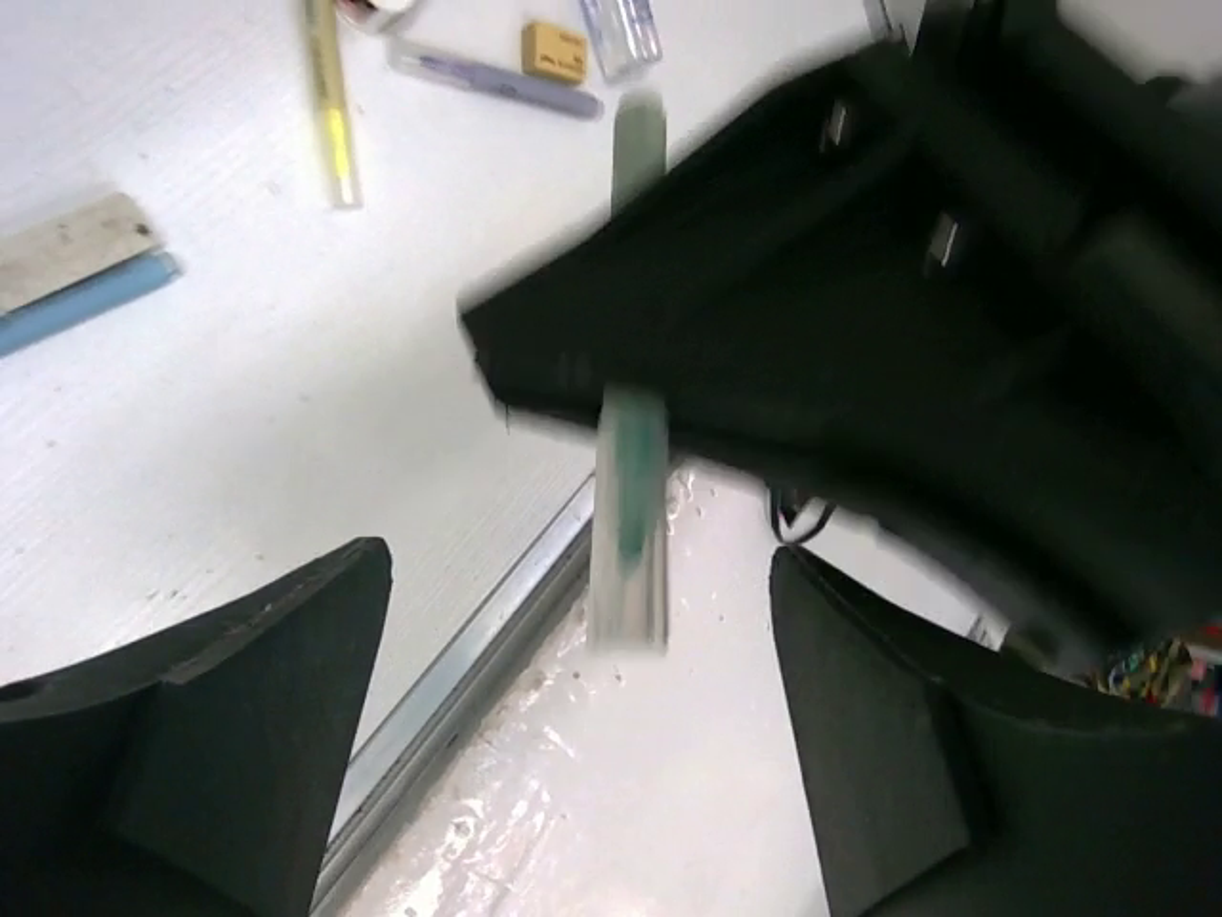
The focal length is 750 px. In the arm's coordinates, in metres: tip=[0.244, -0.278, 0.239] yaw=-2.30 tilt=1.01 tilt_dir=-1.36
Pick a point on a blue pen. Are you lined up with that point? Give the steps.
Blue pen: at (86, 304)
Going straight down, the gripper lands at: (229, 459)
Error right in the picture ≈ -0.047 m
Error up in the picture ≈ 0.060 m
Picture right, in the arm's axes = (cos(yaw), sin(yaw)) = (cos(-2.30), sin(-2.30)) = (-0.666, -0.746)
Picture up, in the arm's axes = (-sin(yaw), cos(yaw)) = (0.746, -0.666)
Move = error right × picture right + error up × picture up = -0.047 × (-0.666, -0.746) + 0.060 × (0.746, -0.666) = (0.076, -0.005) m
New position = tip + move = (0.244, -0.278) + (0.076, -0.005) = (0.320, -0.283) m
Distance to move = √(0.076² + (-0.005)²) = 0.076 m
Lined up (within 0.02 m)? 0.076 ≥ 0.02, so no
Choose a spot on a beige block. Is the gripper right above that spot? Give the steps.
Beige block: at (77, 249)
Going straight down, the gripper lands at: (229, 459)
Error right in the picture ≈ -0.049 m
Error up in the picture ≈ 0.079 m
Picture right, in the arm's axes = (cos(yaw), sin(yaw)) = (cos(-2.30), sin(-2.30)) = (-0.666, -0.746)
Picture up, in the arm's axes = (-sin(yaw), cos(yaw)) = (0.746, -0.666)
Move = error right × picture right + error up × picture up = -0.049 × (-0.666, -0.746) + 0.079 × (0.746, -0.666) = (0.092, -0.016) m
New position = tip + move = (0.244, -0.278) + (0.092, -0.016) = (0.336, -0.294) m
Distance to move = √(0.092² + (-0.016)²) = 0.093 m
Lined up (within 0.02 m)? 0.093 ≥ 0.02, so no
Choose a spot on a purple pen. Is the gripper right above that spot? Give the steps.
Purple pen: at (497, 81)
Going straight down, the gripper lands at: (229, 459)
Error right in the picture ≈ 0.124 m
Error up in the picture ≈ 0.174 m
Picture right, in the arm's axes = (cos(yaw), sin(yaw)) = (cos(-2.30), sin(-2.30)) = (-0.666, -0.746)
Picture up, in the arm's axes = (-sin(yaw), cos(yaw)) = (0.746, -0.666)
Move = error right × picture right + error up × picture up = 0.124 × (-0.666, -0.746) + 0.174 × (0.746, -0.666) = (0.047, -0.208) m
New position = tip + move = (0.244, -0.278) + (0.047, -0.208) = (0.291, -0.486) m
Distance to move = √(0.047² + (-0.208)²) = 0.213 m
Lined up (within 0.02 m)? 0.213 ≥ 0.02, so no
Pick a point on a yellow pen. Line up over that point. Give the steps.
Yellow pen: at (329, 115)
Going straight down, the gripper lands at: (229, 459)
Error right in the picture ≈ 0.043 m
Error up in the picture ≈ 0.142 m
Picture right, in the arm's axes = (cos(yaw), sin(yaw)) = (cos(-2.30), sin(-2.30)) = (-0.666, -0.746)
Picture up, in the arm's axes = (-sin(yaw), cos(yaw)) = (0.746, -0.666)
Move = error right × picture right + error up × picture up = 0.043 × (-0.666, -0.746) + 0.142 × (0.746, -0.666) = (0.077, -0.127) m
New position = tip + move = (0.244, -0.278) + (0.077, -0.127) = (0.321, -0.405) m
Distance to move = √(0.077² + (-0.127)²) = 0.149 m
Lined up to begin with (within 0.02 m)? 0.149 ≥ 0.02, so no
